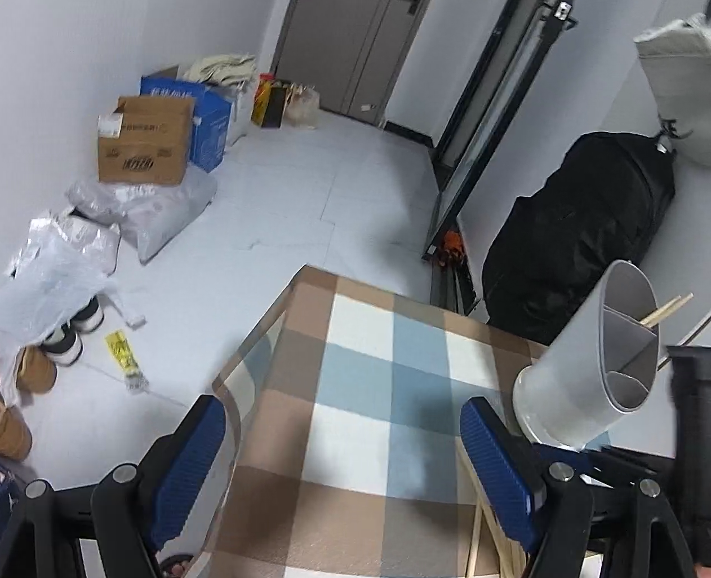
How far from the camera would you say the spot at pixel (365, 185) is? Write numbers in words.
=> one hundred fifty-one centimetres
Tell me the distance from the viewpoint to the grey divided utensil holder @ (587, 362). Write numbers in words.
=> twenty-three centimetres
Does the camera see the black backpack @ (584, 238) from a shorter distance than the checkered tablecloth @ (359, 436)?
=> no
Who is nearer to the camera, the spot at pixel (350, 387) or the spot at pixel (439, 136)?
=> the spot at pixel (350, 387)
